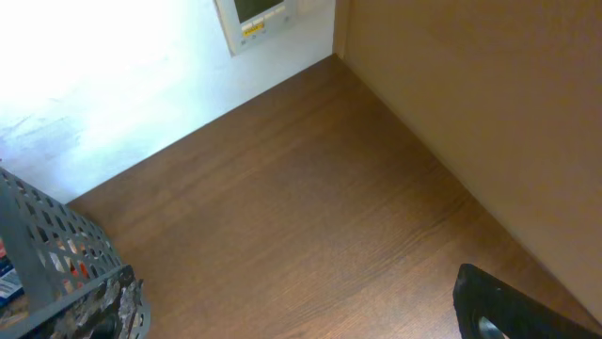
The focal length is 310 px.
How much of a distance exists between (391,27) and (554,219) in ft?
1.24

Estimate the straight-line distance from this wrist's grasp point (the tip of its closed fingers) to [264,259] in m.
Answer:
0.43

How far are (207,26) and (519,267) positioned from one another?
0.62 m

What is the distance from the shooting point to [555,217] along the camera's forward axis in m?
0.43

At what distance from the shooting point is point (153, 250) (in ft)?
1.71

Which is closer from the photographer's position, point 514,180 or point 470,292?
point 470,292

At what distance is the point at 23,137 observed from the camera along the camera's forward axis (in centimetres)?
42.0

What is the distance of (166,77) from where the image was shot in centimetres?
48.1

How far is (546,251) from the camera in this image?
18.55 inches

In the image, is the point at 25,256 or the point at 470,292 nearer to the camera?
the point at 470,292

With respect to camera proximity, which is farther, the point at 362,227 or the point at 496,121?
the point at 362,227

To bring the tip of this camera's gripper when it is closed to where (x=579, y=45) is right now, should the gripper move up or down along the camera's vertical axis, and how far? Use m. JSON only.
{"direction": "up", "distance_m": 0.156}

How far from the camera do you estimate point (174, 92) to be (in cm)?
51.4

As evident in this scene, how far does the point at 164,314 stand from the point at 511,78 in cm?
59.6

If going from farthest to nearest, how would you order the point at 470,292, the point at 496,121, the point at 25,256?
the point at 496,121 > the point at 25,256 > the point at 470,292

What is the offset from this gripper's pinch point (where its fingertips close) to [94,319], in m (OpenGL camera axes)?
(-0.050, -0.002, 0.020)

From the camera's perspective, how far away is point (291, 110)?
632 mm

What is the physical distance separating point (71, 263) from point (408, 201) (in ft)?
1.66

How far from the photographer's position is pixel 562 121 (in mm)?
350

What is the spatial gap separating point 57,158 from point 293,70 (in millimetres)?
451

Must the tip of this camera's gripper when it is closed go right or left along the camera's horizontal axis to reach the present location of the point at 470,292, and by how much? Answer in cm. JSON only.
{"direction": "right", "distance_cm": 4.8}

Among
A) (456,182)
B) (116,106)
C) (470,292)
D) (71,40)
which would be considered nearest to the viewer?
(470,292)

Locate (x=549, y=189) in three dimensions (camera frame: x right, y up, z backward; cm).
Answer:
(34.2, -2.8, -41.0)

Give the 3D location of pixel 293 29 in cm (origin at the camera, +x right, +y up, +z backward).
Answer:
(-0.8, 25.5, -55.8)

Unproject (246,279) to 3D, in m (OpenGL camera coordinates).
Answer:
(-0.084, -0.180, -0.498)

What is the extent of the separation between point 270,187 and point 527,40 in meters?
0.42

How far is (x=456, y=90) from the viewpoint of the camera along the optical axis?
45.8 centimetres
